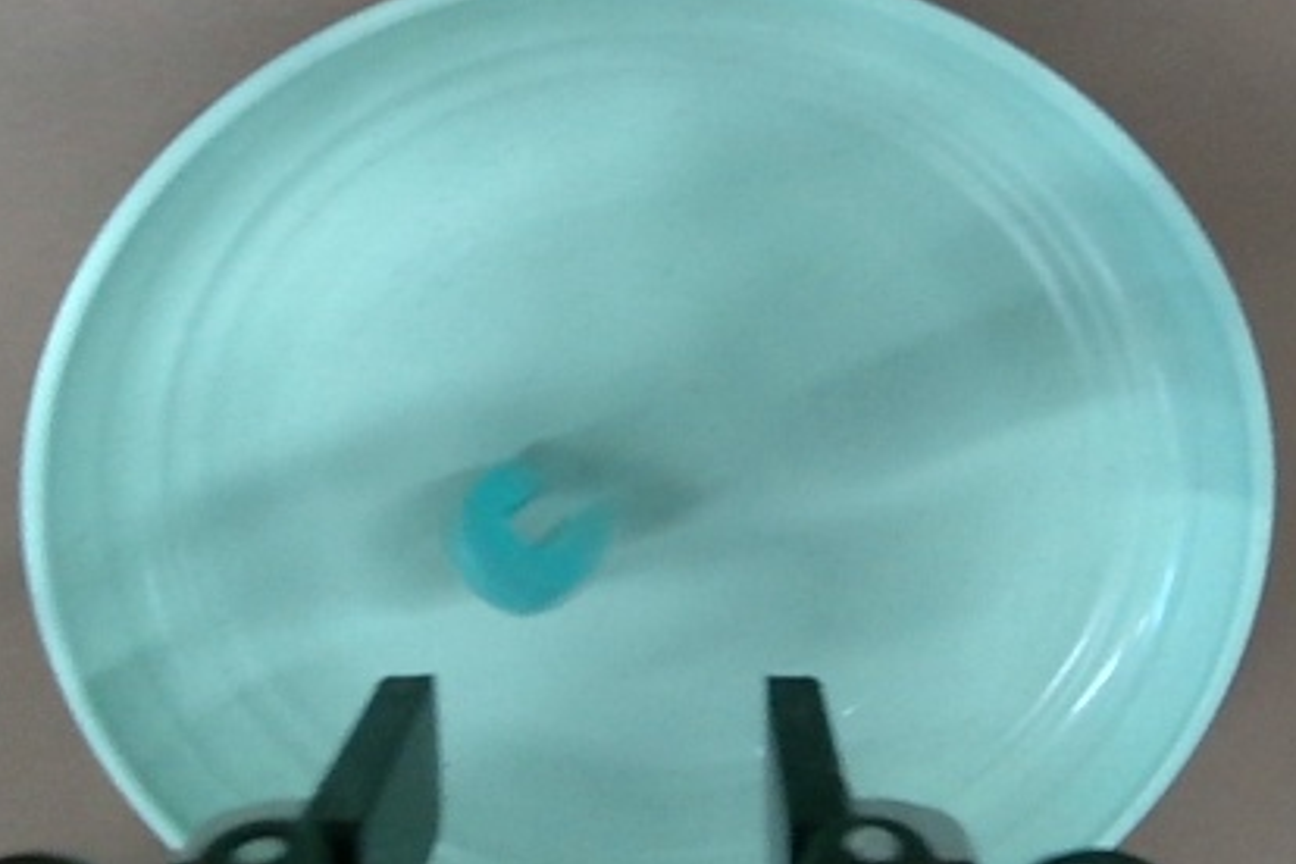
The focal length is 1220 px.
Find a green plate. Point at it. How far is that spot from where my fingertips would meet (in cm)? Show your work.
Where the fingertips would meet: pixel (597, 741), depth ≈ 16.4 cm
Green plate: pixel (1040, 336), depth ≈ 19.6 cm
Forward = object depth - fingertip depth = 19.6 - 16.4 = 3.2 cm
Right of the fingertips ≈ 7.0 cm
Down from the fingertips ≈ -5.4 cm
Straight-line distance = sqrt(forward^2 + right^2 + down^2) = sqrt(3.2^2 + 7.0^2 + (-5.4)^2) = 9.4 cm
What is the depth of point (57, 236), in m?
0.199
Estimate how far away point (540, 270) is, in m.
0.196
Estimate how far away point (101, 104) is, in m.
0.192
